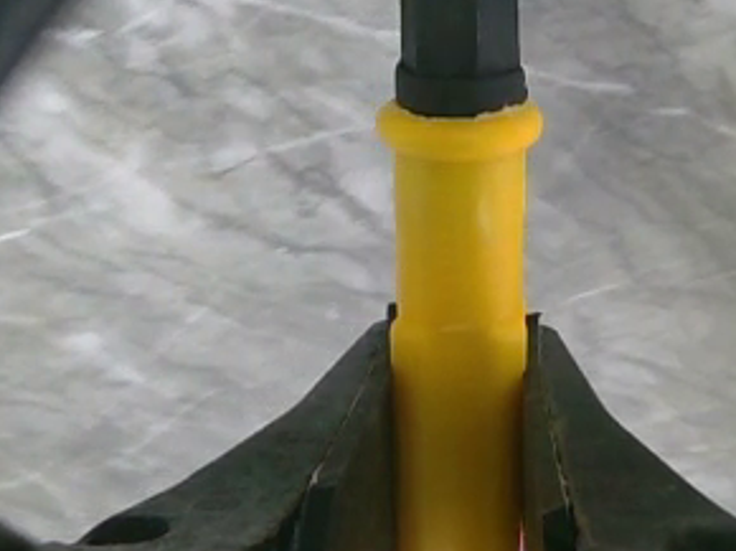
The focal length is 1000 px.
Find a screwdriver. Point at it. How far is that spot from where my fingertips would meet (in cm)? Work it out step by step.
Where the fingertips would meet: pixel (460, 347), depth: about 14.9 cm
Screwdriver: pixel (458, 125), depth: about 10.8 cm
Forward = object depth - fingertip depth = 10.8 - 14.9 = -4.1 cm
Right of the fingertips: about 0.1 cm
Down from the fingertips: about -2.9 cm
Distance = sqrt(forward^2 + right^2 + down^2) = sqrt((-4.1)^2 + 0.1^2 + (-2.9)^2) = 5.0 cm
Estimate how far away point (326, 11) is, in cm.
18.7
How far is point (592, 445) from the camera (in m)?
0.097
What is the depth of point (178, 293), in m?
0.226
